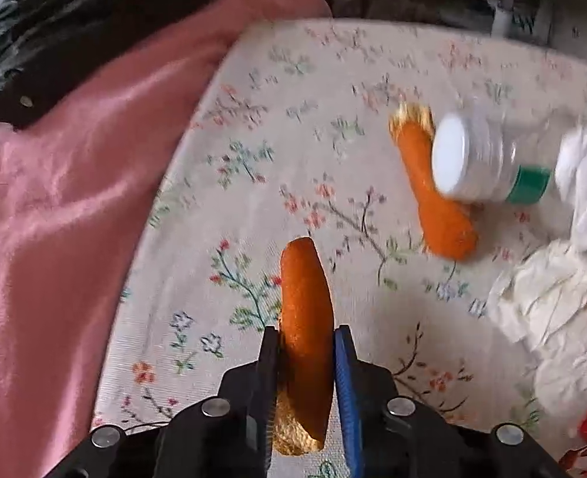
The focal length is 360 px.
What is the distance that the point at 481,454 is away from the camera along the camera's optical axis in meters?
0.063

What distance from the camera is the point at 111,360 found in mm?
146

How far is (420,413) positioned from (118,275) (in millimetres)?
155

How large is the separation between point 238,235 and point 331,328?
82 mm

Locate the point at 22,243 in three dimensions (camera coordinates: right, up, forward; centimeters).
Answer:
(-13.9, -0.1, 14.7)

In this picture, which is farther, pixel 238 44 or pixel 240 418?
pixel 238 44

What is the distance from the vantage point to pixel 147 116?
0.711 ft

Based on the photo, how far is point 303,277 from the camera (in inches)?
4.87

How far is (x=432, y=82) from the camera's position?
250 millimetres

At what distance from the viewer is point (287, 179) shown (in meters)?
0.200

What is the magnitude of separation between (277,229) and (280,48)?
0.190 meters

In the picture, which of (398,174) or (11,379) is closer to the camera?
(11,379)

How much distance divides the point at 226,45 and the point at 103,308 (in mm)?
252

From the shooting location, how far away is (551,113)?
0.229 m

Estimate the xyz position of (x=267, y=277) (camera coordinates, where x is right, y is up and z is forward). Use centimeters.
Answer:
(-1.2, -1.8, 16.7)

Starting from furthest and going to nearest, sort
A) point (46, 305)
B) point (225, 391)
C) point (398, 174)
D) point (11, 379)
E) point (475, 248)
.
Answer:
point (398, 174), point (475, 248), point (46, 305), point (11, 379), point (225, 391)

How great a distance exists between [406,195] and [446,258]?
4.3 cm

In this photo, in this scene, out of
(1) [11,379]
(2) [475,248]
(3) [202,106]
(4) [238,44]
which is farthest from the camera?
(4) [238,44]

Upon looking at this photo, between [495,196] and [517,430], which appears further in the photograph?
[495,196]

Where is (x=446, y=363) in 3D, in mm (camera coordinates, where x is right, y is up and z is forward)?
(65, -53, 139)

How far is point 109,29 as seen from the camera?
8.96 inches

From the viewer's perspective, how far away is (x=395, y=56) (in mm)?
271

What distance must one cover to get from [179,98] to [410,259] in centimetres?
19.0
